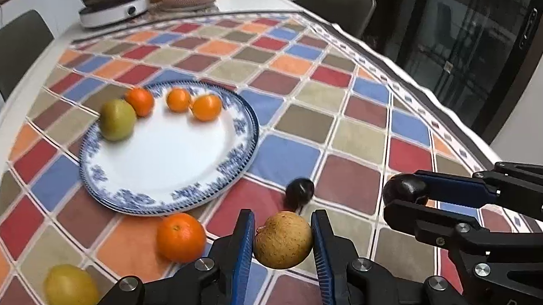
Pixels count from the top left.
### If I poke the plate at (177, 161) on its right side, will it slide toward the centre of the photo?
no

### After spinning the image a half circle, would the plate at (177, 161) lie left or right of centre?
right

